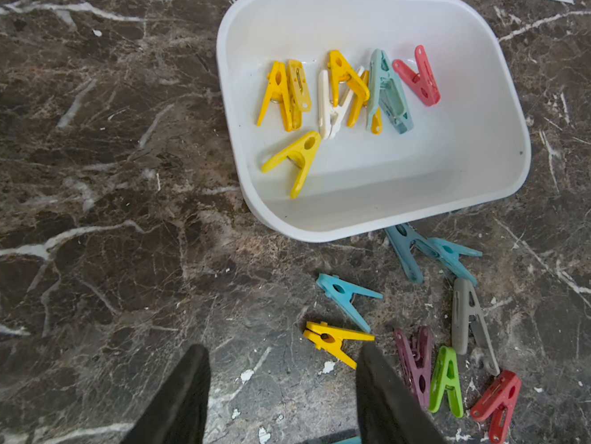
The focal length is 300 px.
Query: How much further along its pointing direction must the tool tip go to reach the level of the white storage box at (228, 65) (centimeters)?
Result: Approx. 14.5 cm.
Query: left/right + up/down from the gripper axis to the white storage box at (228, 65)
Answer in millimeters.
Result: Left 34 mm, then up 70 mm.
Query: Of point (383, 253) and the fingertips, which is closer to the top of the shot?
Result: Point (383, 253).
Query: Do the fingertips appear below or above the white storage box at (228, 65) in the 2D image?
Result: Below.
